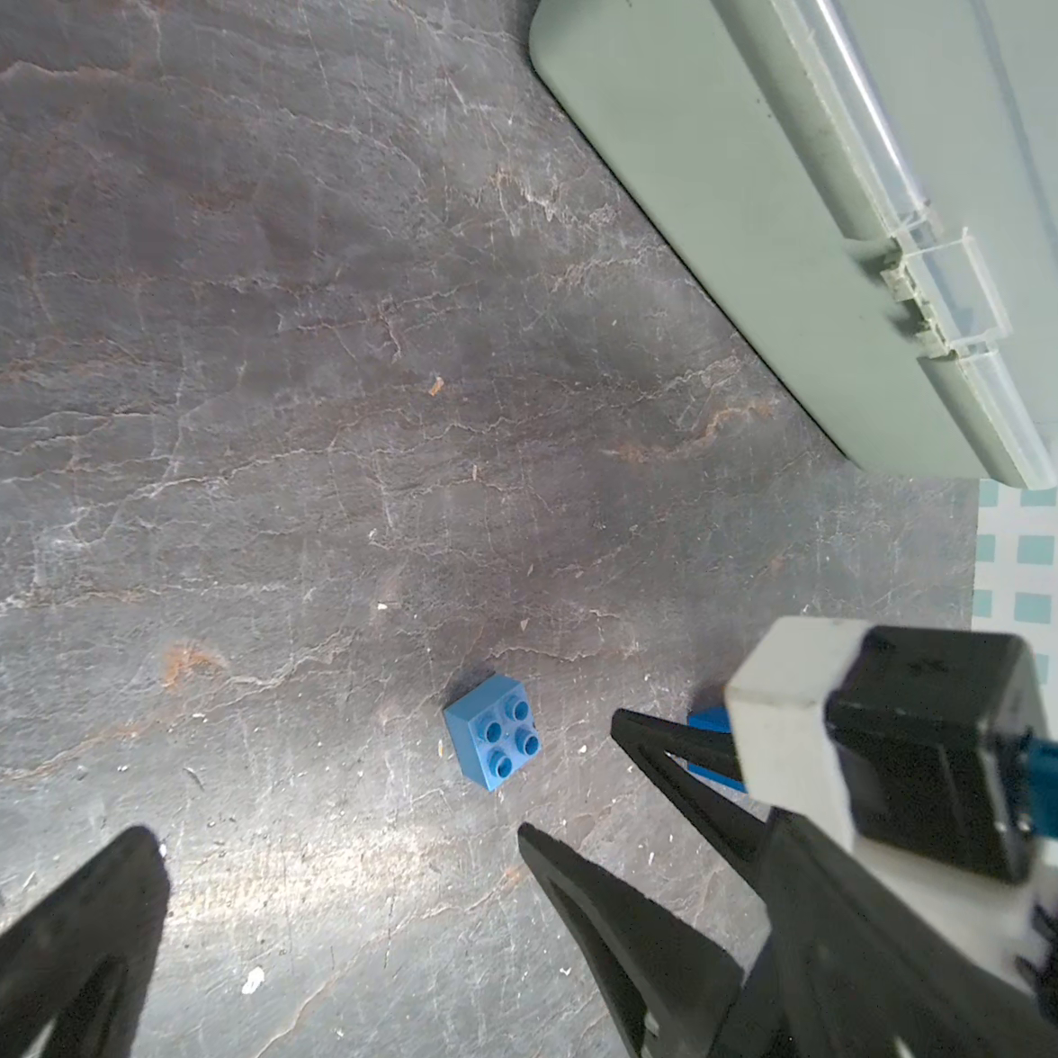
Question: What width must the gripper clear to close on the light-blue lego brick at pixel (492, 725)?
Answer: 3.7 cm.

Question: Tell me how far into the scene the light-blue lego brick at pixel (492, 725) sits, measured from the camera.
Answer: 25.1 cm.

